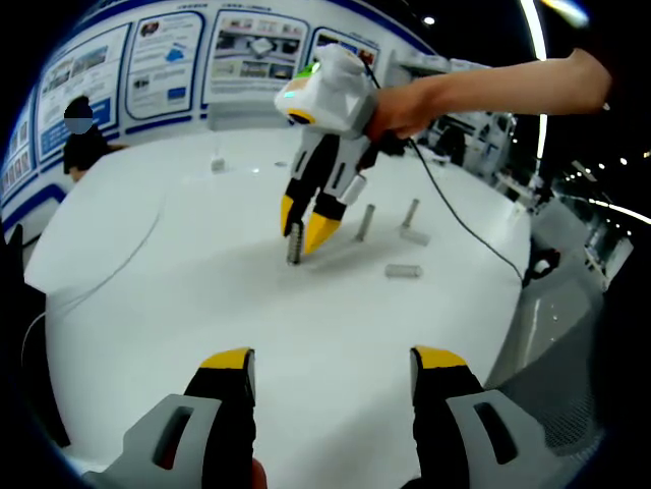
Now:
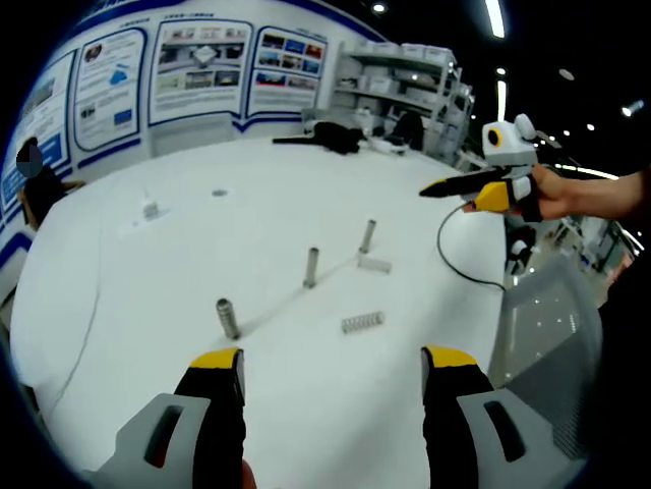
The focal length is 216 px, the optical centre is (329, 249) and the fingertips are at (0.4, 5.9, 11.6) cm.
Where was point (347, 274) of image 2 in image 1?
[392, 238]
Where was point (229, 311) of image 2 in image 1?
[301, 234]
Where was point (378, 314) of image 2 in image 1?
[417, 268]
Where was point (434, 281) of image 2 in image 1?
[465, 261]
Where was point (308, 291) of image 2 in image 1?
[359, 244]
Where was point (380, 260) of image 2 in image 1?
[422, 233]
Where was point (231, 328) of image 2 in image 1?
[296, 250]
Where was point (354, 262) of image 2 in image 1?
[397, 232]
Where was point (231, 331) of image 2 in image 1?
[294, 254]
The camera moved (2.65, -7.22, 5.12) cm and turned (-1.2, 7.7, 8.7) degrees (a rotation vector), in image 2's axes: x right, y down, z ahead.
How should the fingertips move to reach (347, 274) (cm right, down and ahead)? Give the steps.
Same point in image 1: (392, 238)
Lens distortion: small
Without the rotation = (392, 238) rotated by (1.2, -7.7, -8.7) degrees = (359, 227)
Shift in y = 227 − 274 = -47 px
Pixels from centre = 227 − 249 = -22 px
Depth = (focal length × move down − pixels from centre × move ahead) / shift = (216 × (-7.22) − (-22) × 5.12) / (-47) = (-1559.52 − (-112.64)) / (-47) = -1446.88 / (-47) = 30.8 cm
Right of the camera = (x − centre x) × depth / focal length = (347 − 329) × 30.8 / 216 = 2.6 cm
Down from the camera = (y − centre y) × depth / focal length = (274 − 249) × 30.8 / 216 = 3.6 cm
Offset = (right, down, depth) − fingertips = (2.6, 3.6, 30.8) − (0.4, 5.9, 11.6) = (2.2, -2.3, 19.2) cm
Would closing now pinch that exact spot? no
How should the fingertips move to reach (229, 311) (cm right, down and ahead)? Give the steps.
Same point in image 1: (301, 234)
Lens distortion: too large to triangulate
Depth by eye ≈ 17.2 cm
Right of the camera ≈ -8.9 cm
Down from the camera ≈ 5.5 cm
Offset = (right, down, depth) − fingertips = (-8.9, 5.5, 17.2) − (0.4, 5.9, 11.6) = (-9.3, -0.4, 5.6) cm
Would closing now pinch that exact spot? no
